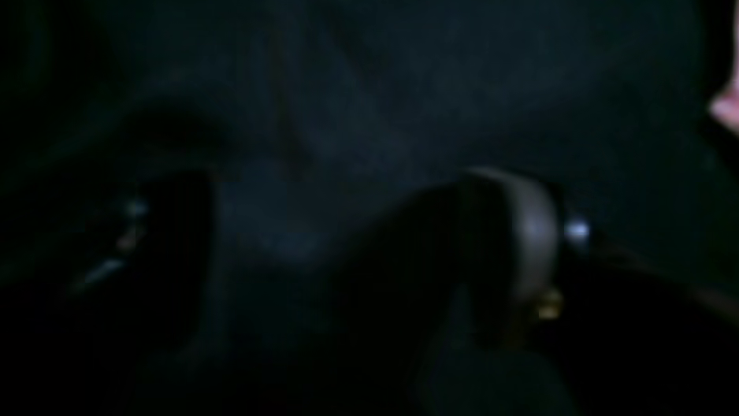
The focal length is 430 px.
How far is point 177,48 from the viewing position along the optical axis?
0.376 ft

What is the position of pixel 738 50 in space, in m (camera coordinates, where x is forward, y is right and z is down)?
(0.115, 0.094, -0.040)

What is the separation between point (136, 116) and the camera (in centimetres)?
11.9

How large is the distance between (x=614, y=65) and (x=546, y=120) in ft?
0.069

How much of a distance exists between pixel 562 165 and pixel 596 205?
0.050 ft

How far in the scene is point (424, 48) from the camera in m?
0.114

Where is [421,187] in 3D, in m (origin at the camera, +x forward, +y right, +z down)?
(0.121, 0.014, -0.006)

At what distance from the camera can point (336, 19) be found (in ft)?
0.369

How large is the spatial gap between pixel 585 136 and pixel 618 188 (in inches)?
0.70

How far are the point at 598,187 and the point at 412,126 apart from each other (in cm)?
5.5

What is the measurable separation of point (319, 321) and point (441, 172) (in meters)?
0.058

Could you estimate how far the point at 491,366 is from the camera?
13.1cm

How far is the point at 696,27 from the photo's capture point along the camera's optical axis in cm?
11.4

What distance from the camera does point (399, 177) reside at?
0.396ft

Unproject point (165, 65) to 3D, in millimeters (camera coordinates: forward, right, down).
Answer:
(116, -56, -39)

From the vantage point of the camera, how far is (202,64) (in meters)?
0.115

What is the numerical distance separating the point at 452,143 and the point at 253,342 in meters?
0.085

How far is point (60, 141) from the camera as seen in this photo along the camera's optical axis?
11.9cm
